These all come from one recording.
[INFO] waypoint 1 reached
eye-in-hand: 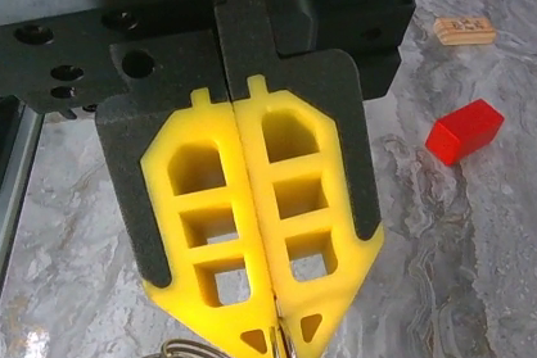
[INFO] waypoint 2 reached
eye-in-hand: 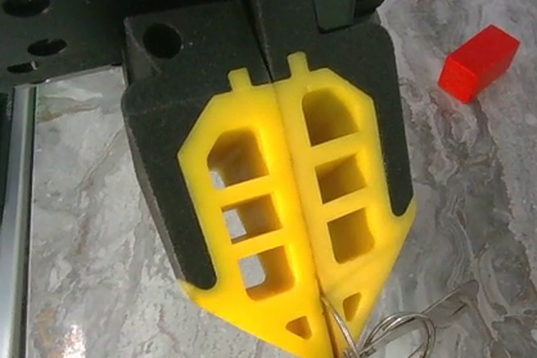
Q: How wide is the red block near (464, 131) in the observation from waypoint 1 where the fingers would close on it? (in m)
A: About 0.038 m
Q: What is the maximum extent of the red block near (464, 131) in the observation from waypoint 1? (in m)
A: About 0.067 m
